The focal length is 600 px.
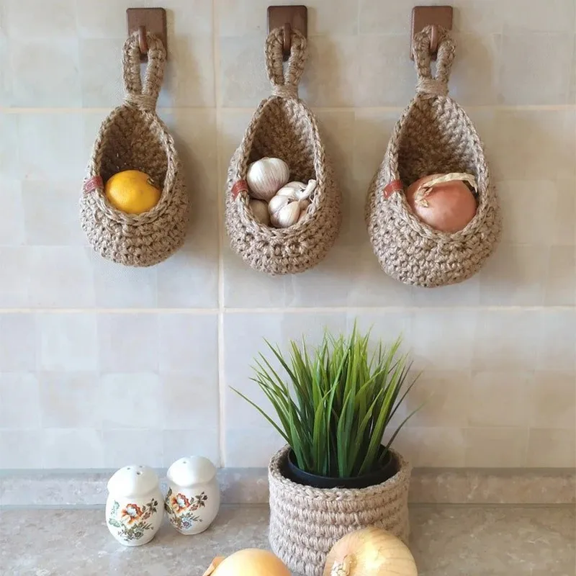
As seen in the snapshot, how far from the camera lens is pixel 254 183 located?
24.7 inches

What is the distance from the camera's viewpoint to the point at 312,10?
0.66 meters

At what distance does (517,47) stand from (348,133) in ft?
0.67

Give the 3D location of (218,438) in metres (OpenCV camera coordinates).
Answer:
(-0.09, 0.19, 0.75)

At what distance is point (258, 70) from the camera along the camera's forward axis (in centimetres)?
67

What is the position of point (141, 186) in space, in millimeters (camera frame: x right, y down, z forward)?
(-151, -105, 621)

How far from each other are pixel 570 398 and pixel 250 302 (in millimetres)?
406

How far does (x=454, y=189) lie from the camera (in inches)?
23.8

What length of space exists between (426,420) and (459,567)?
17 cm

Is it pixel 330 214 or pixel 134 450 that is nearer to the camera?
pixel 330 214

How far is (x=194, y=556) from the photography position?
65cm

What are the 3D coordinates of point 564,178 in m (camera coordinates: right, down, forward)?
(0.32, -0.13, 0.69)

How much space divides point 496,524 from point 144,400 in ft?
1.46

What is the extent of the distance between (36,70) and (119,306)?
280mm

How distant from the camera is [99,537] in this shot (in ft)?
2.25

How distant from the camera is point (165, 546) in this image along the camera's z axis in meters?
0.67

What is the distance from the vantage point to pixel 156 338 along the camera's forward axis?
73 centimetres

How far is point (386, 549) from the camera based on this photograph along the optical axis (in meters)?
0.54

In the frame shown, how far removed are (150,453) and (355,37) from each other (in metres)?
0.55
